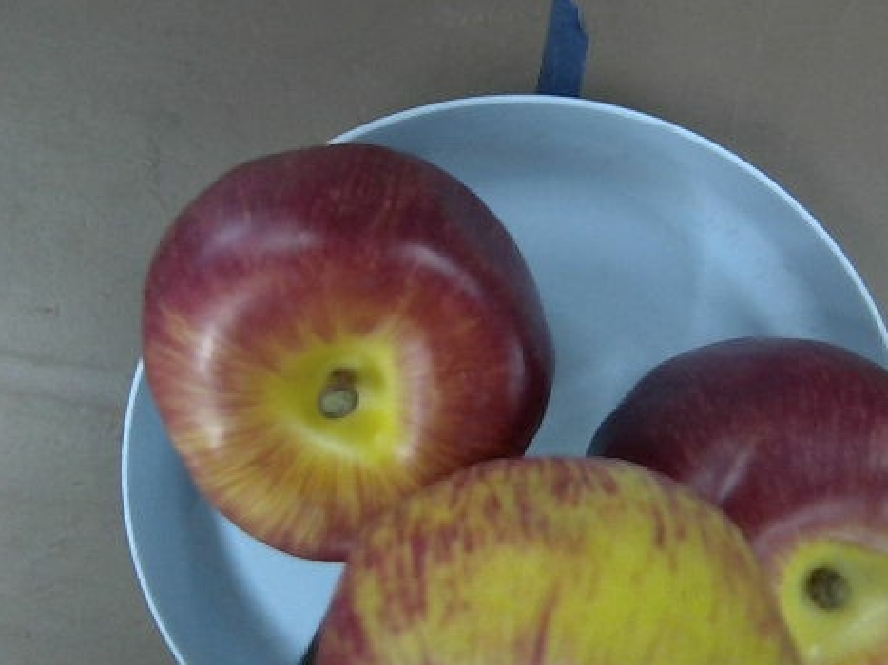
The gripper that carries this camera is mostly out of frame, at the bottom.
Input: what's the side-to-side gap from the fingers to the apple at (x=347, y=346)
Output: 3.2 centimetres left.
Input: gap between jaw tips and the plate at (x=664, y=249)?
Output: 9.3 centimetres.
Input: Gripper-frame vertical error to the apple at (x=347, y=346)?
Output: 5.4 centimetres up.
